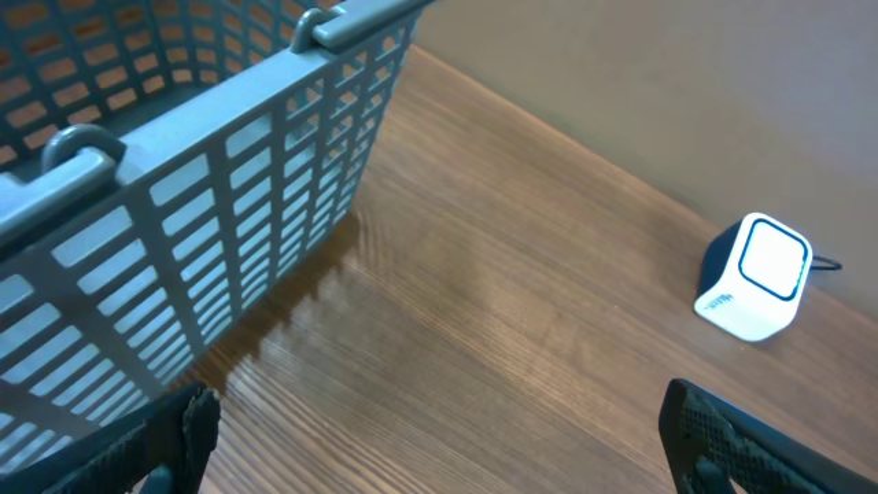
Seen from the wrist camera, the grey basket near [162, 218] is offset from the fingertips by 11.2 centimeters left.
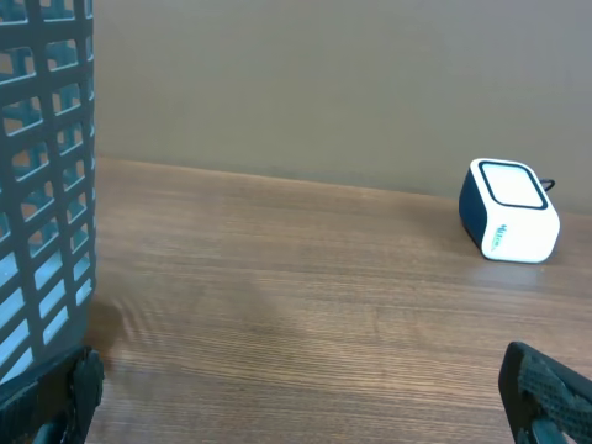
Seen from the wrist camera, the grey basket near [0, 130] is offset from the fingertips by 13.0 centimeters left.
